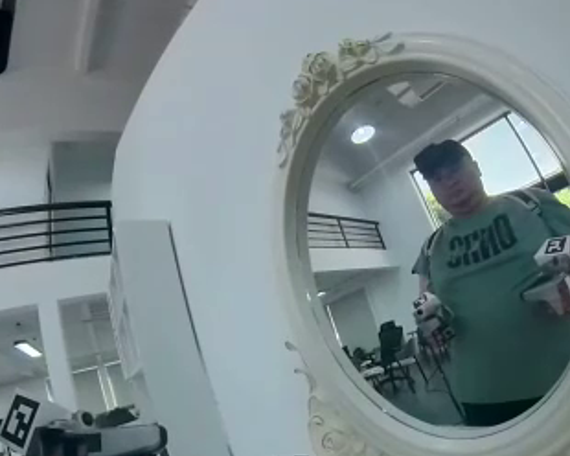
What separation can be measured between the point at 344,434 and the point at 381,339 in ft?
0.63

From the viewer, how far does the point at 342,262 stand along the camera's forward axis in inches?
18.54

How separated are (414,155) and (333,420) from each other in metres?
0.46

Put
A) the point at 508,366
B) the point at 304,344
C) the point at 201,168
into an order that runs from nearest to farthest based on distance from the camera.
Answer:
the point at 508,366 < the point at 304,344 < the point at 201,168

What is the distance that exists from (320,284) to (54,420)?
17.82 inches

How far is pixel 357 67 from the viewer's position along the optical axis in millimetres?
395

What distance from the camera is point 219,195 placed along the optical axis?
2.684 ft

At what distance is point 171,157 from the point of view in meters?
1.19

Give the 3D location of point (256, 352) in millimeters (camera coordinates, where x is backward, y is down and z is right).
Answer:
(-663, 316, -77)

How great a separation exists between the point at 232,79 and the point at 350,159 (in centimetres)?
49.5

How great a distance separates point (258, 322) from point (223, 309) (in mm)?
201

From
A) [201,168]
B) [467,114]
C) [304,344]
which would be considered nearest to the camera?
[467,114]

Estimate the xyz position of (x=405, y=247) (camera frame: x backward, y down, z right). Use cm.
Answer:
(-38.8, 2.2, 17.4)

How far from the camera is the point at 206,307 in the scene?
3.014 feet

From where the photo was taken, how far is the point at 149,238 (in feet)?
3.82

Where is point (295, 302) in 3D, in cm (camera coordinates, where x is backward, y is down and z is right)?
(-50.4, 13.7, 1.9)

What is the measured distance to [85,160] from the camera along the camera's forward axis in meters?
4.24

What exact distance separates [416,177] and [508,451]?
0.37m

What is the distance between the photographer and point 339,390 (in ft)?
1.34

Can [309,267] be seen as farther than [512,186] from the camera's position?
Yes

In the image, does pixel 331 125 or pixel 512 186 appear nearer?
pixel 512 186

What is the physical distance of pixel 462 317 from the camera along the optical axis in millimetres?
309

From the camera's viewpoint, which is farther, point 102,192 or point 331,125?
point 102,192
